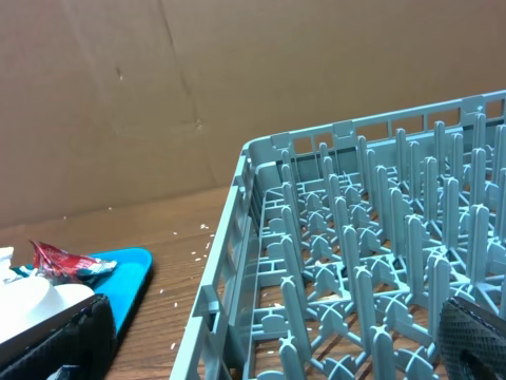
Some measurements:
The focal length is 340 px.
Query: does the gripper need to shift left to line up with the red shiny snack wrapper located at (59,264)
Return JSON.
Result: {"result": true}
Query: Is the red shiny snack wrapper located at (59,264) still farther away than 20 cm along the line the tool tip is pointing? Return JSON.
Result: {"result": true}
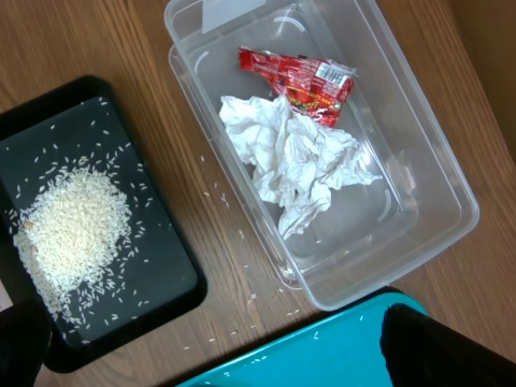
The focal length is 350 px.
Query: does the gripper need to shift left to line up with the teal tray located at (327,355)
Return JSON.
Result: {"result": false}
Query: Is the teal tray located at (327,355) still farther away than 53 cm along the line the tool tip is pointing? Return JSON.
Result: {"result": false}
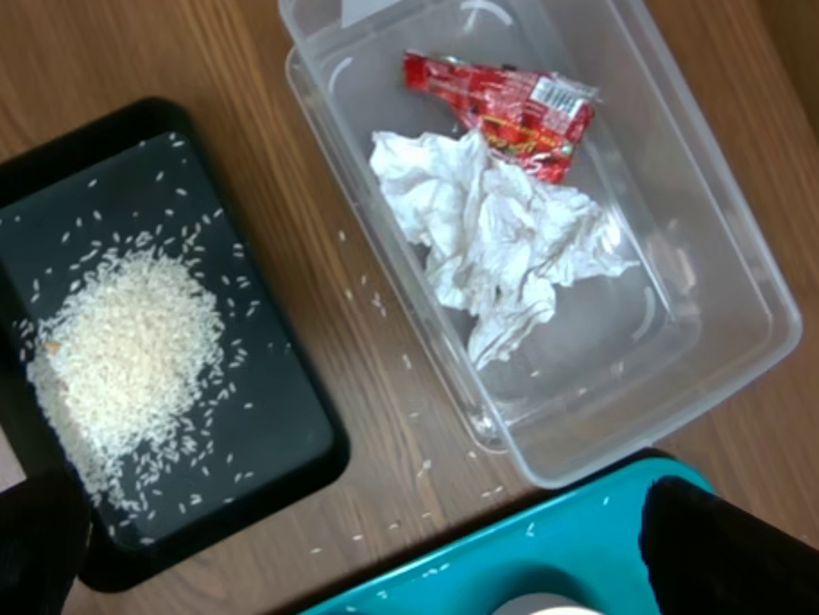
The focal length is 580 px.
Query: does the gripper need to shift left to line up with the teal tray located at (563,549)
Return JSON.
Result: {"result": false}
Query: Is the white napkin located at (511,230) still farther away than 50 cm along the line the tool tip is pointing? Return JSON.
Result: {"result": false}
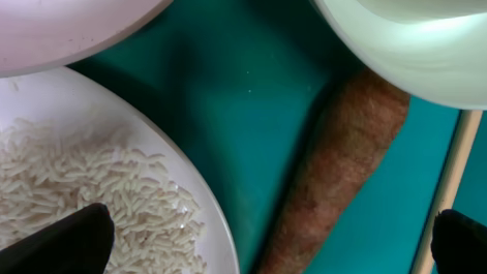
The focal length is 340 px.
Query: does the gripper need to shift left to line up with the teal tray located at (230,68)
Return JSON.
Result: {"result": true}
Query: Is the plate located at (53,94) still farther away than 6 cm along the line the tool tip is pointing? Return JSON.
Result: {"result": false}
